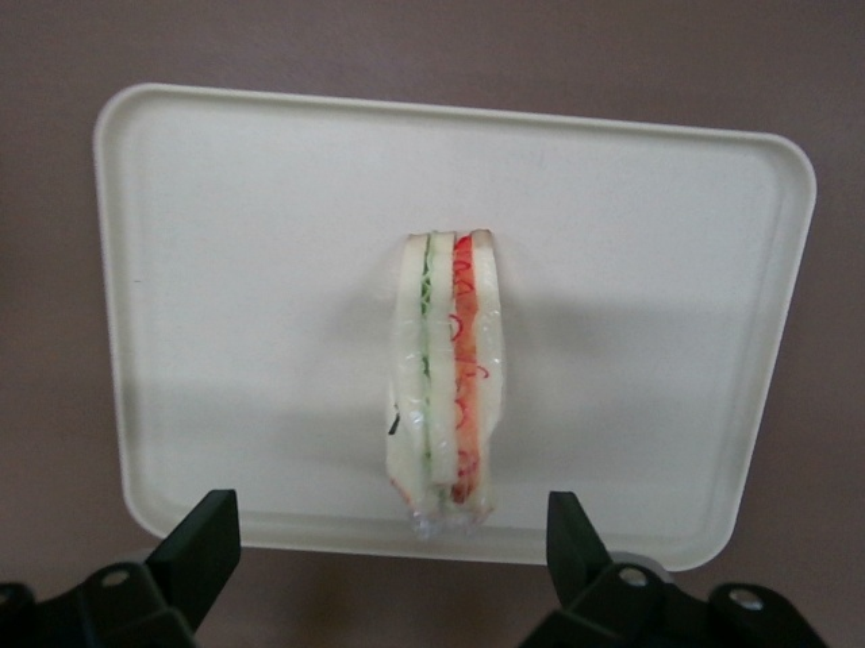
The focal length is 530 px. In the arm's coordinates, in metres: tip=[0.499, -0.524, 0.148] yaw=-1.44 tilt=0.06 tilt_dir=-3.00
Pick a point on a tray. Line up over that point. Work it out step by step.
Tray: at (257, 212)
Going straight down, the gripper lands at: (407, 410)
Gap right in the picture ≈ -0.083 m
Gap up in the picture ≈ 0.088 m
Picture right, in the arm's axes = (cos(yaw), sin(yaw)) = (cos(-1.44), sin(-1.44)) = (0.130, -0.991)
Picture up, in the arm's axes = (-sin(yaw), cos(yaw)) = (0.991, 0.130)
Move = gap right * picture right + gap up * picture up = -0.083 * (0.130, -0.991) + 0.088 * (0.991, 0.130) = (0.076, 0.094) m
Goal = tip + move = (0.499, -0.524) + (0.076, 0.094) = (0.575, -0.430) m
Length of the move = sqrt(0.076^2 + 0.094^2) = 0.121 m
Lined up before moving (within 0.02 m)? 0.121 >= 0.02, so no
